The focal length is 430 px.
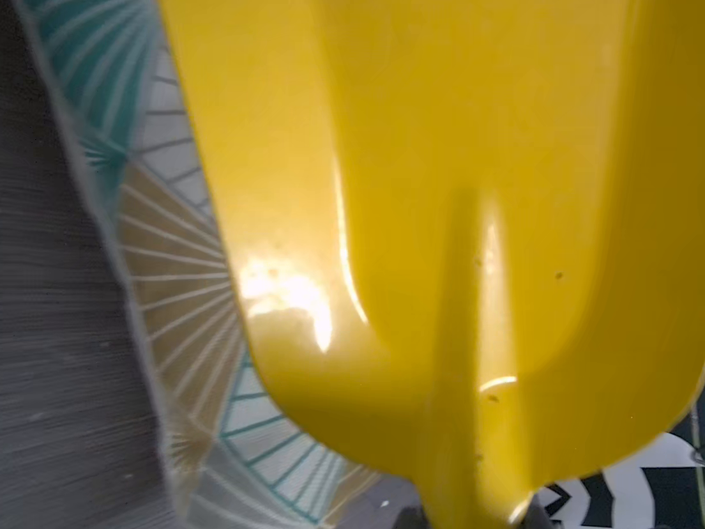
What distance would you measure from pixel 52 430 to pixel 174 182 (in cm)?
14.1

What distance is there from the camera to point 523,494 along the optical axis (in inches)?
2.74

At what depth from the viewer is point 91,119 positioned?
0.222 meters

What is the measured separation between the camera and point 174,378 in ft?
0.719

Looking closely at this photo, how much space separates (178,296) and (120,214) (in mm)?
42

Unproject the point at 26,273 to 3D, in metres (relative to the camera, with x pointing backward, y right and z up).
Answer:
(-0.270, -0.161, -0.006)

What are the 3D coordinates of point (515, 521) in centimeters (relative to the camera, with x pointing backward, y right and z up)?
(-6.8, 2.8, -4.2)

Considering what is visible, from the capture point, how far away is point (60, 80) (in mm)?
226

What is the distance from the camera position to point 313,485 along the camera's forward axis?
8.52 inches

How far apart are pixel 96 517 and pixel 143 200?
164 mm

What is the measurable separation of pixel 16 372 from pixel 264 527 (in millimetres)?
144

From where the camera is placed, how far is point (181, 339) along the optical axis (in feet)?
0.715

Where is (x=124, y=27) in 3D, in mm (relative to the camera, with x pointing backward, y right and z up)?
(-218, -91, 93)

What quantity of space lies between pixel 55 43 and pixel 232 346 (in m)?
0.140

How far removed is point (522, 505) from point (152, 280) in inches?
7.66

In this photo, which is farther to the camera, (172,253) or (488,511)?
(172,253)

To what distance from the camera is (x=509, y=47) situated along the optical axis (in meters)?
0.056

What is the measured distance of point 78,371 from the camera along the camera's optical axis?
0.897 feet

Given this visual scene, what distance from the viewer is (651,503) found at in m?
0.637
